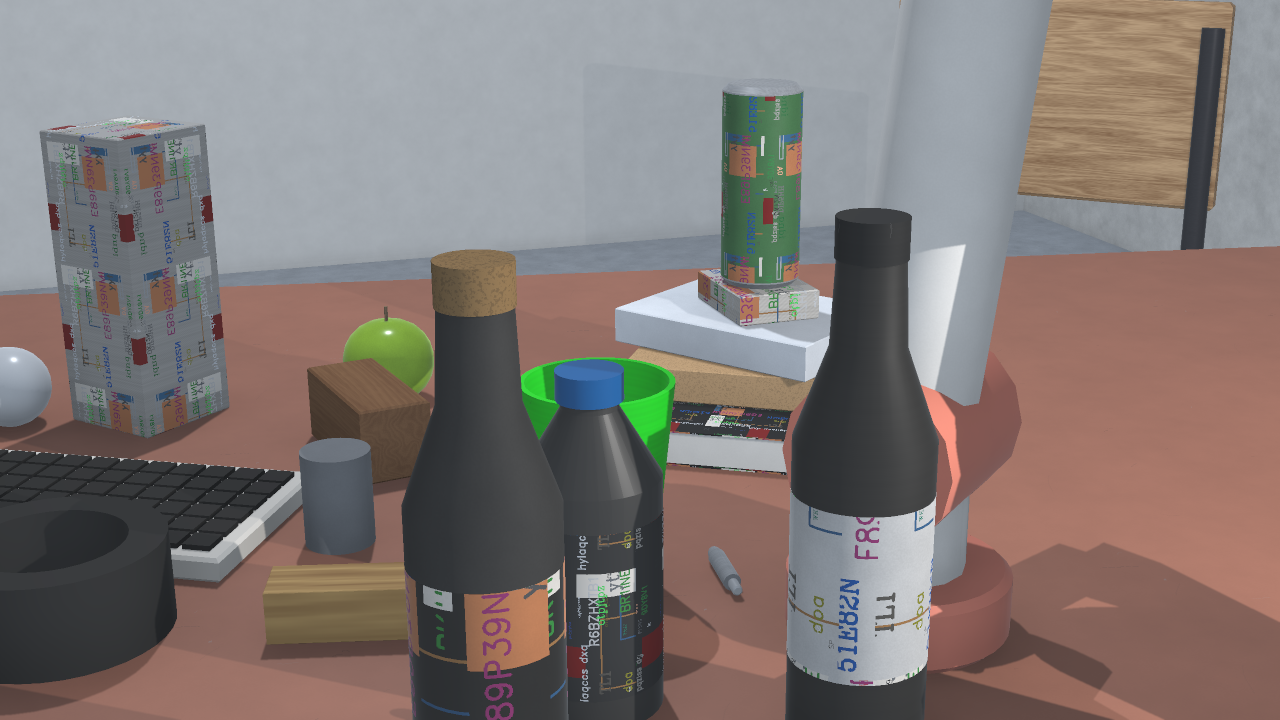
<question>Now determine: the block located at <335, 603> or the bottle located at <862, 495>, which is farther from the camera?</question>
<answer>block</answer>
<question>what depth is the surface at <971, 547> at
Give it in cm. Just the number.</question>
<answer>80.6</answer>
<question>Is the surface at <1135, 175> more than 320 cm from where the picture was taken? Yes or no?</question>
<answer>no</answer>
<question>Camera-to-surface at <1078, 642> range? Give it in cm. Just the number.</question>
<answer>78.3</answer>
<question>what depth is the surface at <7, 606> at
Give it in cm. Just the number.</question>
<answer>73.7</answer>
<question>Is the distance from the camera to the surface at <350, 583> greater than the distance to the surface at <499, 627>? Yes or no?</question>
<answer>yes</answer>
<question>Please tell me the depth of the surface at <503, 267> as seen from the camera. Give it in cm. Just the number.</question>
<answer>56.0</answer>
